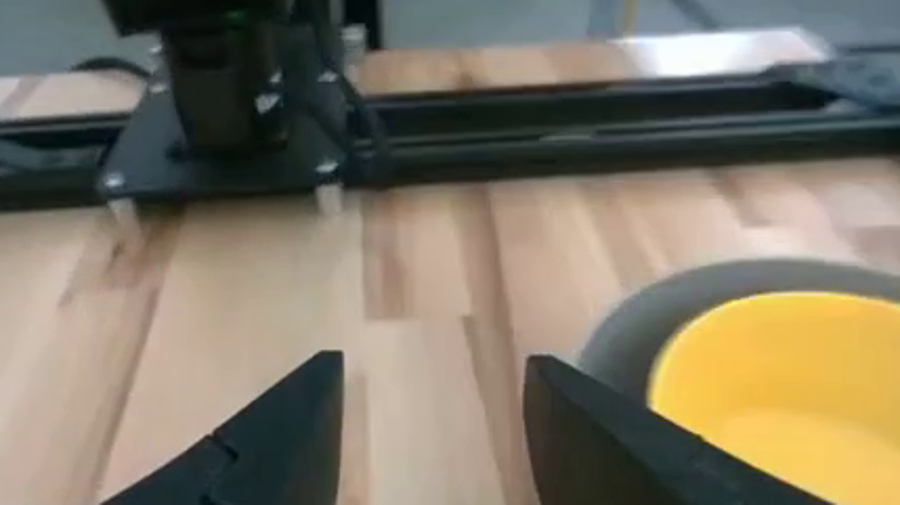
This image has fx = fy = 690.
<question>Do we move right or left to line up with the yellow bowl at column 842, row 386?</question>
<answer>right</answer>
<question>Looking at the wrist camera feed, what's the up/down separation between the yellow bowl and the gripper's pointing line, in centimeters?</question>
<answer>down by 4.9 cm</answer>
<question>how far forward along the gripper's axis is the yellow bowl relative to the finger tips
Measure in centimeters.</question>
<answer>around 8.0 cm</answer>
